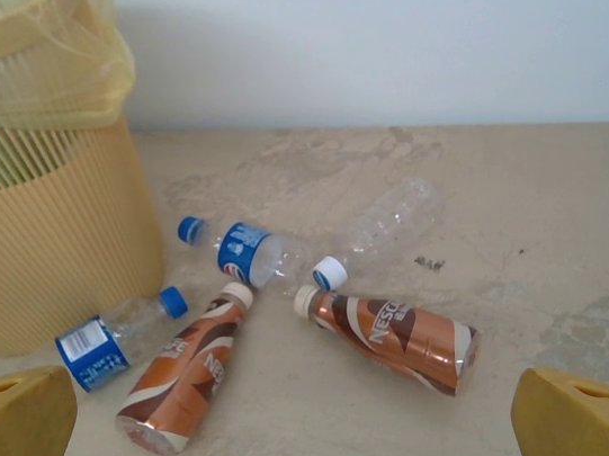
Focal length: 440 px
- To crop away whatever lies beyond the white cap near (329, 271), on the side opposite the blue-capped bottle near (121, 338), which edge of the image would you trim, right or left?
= right
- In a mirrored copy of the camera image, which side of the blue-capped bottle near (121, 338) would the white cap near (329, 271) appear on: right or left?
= left
